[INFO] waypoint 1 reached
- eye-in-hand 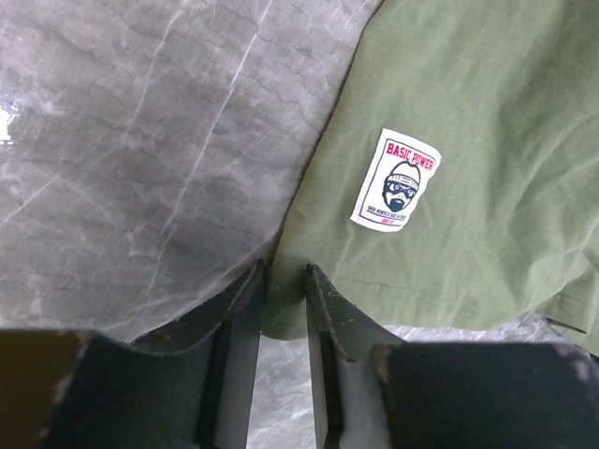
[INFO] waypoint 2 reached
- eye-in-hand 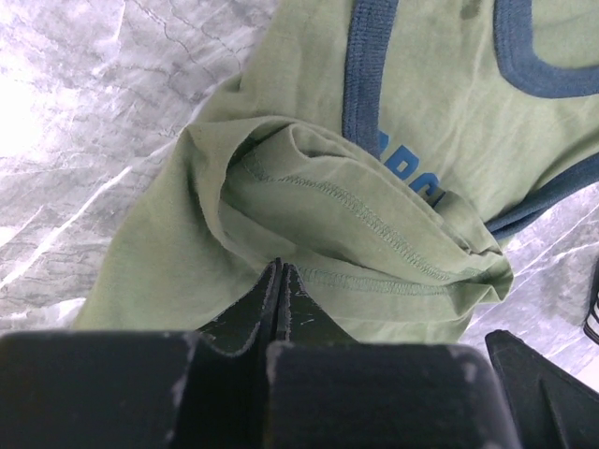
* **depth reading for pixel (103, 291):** 14.4 cm
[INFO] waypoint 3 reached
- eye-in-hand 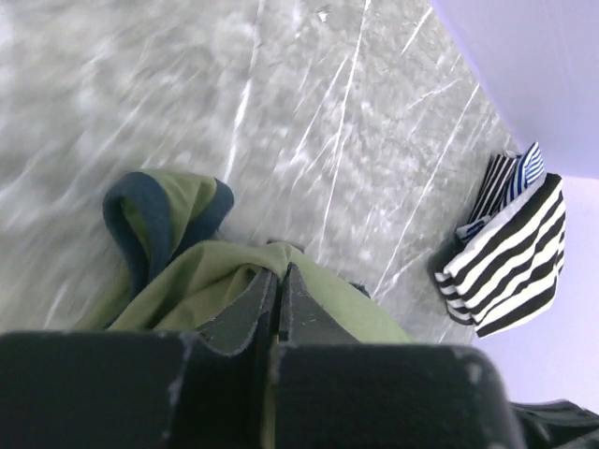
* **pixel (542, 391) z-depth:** 62.3 cm
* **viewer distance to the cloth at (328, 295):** 18.0 cm
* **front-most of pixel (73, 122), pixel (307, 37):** pixel (73, 122)
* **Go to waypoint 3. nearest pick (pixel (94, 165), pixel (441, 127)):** pixel (94, 165)
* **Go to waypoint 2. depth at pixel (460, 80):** 17.7 cm
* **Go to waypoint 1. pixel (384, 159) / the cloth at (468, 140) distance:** 5.3 cm
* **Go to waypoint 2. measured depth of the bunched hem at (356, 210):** 16.9 cm
